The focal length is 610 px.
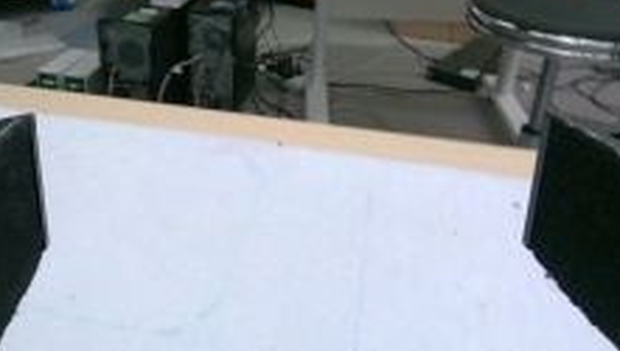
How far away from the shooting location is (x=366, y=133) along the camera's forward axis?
0.53m

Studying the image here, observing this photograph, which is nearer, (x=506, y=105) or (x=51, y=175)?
(x=51, y=175)

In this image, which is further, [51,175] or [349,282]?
[51,175]

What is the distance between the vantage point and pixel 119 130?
1.527ft

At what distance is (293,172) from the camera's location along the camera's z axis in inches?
17.06

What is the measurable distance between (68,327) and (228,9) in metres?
1.56

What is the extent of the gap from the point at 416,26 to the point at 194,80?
116.6 centimetres

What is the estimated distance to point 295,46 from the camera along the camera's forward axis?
2.43 m

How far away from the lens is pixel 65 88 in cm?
176.2

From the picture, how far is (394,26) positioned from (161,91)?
130.6 cm

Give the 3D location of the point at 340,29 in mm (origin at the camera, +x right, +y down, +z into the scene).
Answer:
(129, -638, 2662)

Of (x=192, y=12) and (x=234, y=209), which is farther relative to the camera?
(x=192, y=12)

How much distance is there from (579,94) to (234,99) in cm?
119.1

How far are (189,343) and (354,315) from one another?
8.5 centimetres

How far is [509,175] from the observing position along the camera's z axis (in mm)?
457

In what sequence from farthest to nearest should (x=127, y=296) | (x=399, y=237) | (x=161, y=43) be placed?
(x=161, y=43)
(x=399, y=237)
(x=127, y=296)

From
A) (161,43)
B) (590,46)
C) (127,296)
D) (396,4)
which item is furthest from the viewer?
(396,4)

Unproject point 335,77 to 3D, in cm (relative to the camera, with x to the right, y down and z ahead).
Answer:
(8.5, -35.4, 220.0)

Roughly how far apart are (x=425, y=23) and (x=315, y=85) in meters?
0.88

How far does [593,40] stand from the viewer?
3.253 ft

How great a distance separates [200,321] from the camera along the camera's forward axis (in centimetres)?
30.9

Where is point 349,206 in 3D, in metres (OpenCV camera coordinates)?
(0.024, 0.019, 0.404)

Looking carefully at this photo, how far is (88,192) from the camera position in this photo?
0.39m
